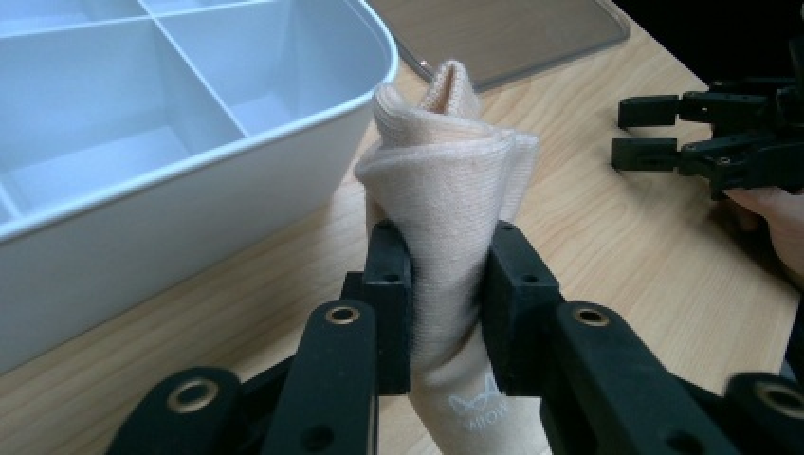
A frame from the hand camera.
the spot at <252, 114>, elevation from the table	0 cm
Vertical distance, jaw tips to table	8 cm
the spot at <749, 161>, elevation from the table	6 cm
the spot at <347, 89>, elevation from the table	5 cm
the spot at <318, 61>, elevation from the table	4 cm
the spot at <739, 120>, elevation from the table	6 cm
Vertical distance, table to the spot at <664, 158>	3 cm
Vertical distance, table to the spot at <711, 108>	5 cm
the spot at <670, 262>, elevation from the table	0 cm
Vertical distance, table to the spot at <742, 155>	6 cm
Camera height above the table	17 cm
